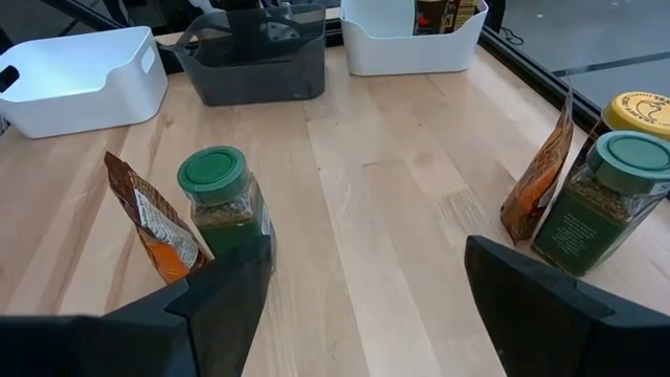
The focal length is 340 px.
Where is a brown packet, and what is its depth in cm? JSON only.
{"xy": [525, 205], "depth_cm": 26.3}
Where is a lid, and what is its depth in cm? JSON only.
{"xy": [213, 176], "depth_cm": 21.7}
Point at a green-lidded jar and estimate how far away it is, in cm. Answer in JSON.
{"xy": [618, 187], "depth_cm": 19.9}
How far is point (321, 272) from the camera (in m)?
0.283
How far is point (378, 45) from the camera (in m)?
0.468
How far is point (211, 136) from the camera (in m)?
0.430
